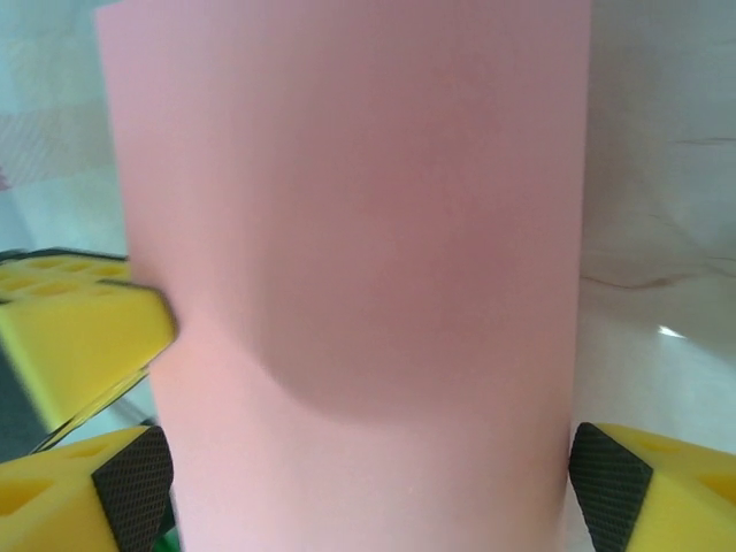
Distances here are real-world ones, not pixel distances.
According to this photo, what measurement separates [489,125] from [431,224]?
0.020 m

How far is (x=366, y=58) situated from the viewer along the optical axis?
0.081 meters

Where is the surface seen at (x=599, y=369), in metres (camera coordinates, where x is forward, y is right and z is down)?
(0.120, 0.063, 0.025)

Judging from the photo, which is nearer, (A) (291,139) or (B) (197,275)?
(A) (291,139)

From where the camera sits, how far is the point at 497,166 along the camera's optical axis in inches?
3.12

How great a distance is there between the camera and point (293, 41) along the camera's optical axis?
0.086 metres

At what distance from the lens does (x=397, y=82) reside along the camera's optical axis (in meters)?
0.080

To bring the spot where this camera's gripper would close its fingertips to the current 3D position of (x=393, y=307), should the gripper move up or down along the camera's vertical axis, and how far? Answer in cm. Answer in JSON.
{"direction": "up", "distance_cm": 2.9}

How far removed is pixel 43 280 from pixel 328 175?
0.329ft

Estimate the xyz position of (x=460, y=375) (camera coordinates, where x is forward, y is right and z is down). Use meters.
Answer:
(0.090, 0.020, 0.020)

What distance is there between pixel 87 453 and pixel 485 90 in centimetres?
9.3

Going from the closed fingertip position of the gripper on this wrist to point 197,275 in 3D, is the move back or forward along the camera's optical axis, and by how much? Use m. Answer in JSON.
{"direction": "forward", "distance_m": 0.021}

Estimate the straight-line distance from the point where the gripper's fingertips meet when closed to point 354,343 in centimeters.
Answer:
2.2

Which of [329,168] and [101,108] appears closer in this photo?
[329,168]

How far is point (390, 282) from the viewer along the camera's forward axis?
0.090m

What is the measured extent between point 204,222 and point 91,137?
244mm

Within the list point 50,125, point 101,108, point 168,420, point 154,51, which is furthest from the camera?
point 50,125

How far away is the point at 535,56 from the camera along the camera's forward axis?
75mm

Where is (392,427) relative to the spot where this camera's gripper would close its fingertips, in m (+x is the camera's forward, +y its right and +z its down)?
(0.005, 0.005, -0.003)

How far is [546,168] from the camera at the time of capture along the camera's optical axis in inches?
3.16

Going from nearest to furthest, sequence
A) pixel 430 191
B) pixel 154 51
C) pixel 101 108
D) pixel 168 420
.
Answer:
pixel 430 191
pixel 154 51
pixel 168 420
pixel 101 108

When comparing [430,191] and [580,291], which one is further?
[580,291]

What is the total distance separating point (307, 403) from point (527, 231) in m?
0.061

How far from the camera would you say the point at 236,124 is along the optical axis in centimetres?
9.7

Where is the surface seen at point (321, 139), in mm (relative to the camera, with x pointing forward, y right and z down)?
(89, -8, -27)

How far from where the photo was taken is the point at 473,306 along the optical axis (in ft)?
0.284

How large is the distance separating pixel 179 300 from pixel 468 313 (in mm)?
77
